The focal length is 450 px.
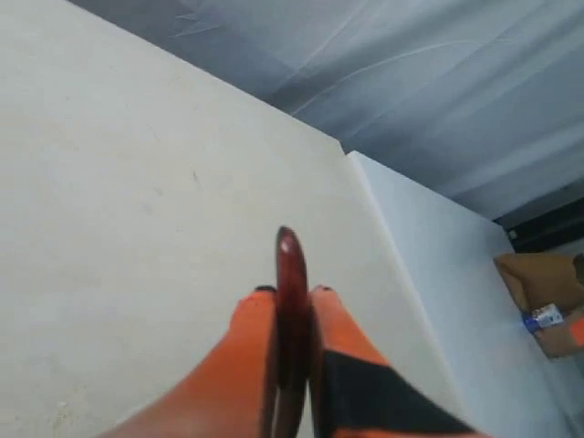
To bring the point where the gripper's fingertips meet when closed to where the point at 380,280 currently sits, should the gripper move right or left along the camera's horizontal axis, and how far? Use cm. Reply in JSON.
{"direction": "right", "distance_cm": 13.6}

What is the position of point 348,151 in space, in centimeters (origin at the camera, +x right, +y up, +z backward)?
(13.9, 11.3, -108.2)

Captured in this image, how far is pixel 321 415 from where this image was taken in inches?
2.51

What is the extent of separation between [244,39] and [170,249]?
435 millimetres

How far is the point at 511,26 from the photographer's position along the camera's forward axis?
867 mm

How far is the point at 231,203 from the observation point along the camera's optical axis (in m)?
0.47

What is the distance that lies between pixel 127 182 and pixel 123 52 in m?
0.17

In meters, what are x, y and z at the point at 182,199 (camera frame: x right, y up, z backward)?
(-0.100, -0.001, -0.416)

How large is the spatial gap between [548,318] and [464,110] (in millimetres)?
648

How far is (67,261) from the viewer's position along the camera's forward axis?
0.964 ft

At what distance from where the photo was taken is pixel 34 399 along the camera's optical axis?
238mm

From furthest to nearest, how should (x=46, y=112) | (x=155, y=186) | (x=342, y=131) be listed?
(x=342, y=131), (x=155, y=186), (x=46, y=112)

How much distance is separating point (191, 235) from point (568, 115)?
1240mm

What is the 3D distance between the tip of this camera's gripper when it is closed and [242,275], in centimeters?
31.5

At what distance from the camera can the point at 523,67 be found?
998 mm

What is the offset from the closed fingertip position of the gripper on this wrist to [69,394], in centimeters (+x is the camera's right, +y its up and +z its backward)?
(-12.5, -7.7, -13.4)

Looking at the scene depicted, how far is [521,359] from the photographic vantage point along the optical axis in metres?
1.07

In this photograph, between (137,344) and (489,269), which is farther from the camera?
(489,269)

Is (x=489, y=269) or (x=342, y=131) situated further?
(x=489, y=269)

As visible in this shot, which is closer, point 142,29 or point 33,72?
point 33,72

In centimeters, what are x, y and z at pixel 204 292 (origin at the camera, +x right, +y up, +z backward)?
(-7.2, -7.9, -37.7)

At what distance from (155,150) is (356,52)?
0.49m

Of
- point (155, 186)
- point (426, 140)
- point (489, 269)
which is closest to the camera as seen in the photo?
point (155, 186)

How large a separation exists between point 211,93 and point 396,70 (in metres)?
0.45

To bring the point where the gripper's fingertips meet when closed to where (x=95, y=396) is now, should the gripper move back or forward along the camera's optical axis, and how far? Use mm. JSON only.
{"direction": "forward", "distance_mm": 144}

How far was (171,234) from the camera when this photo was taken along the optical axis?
38.0 cm

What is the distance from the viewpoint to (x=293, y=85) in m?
0.82
